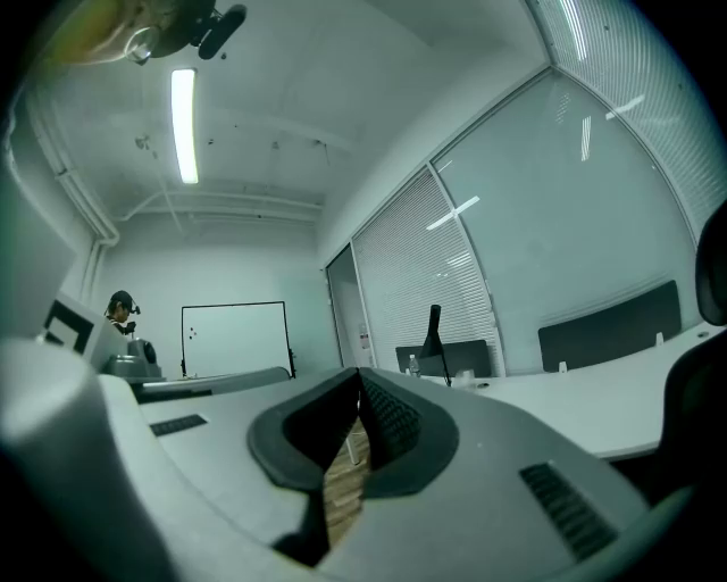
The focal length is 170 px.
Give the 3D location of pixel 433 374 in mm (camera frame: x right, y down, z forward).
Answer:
(524, 663, 1177)

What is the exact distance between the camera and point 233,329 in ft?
5.134

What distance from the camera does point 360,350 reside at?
232.8 centimetres

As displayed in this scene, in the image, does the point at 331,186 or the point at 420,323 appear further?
the point at 331,186

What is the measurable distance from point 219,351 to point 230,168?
237.2 cm

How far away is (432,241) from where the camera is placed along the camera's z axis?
1216mm

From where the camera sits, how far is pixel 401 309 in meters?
1.482

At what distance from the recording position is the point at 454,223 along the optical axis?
3.470ft

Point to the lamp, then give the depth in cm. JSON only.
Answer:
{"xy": [434, 331], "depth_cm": 74.1}

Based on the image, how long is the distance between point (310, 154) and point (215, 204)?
1.628 m

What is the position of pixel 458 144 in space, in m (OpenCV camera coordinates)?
(0.683, -1.042, 0.943)

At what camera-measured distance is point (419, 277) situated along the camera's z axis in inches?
52.13

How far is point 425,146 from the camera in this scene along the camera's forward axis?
3.777ft

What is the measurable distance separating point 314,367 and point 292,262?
1.647 m

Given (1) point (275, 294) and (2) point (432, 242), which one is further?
(1) point (275, 294)

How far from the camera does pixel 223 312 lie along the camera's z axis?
5.108 feet

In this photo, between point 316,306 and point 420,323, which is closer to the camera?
point 420,323

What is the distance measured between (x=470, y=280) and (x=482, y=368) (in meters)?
0.564
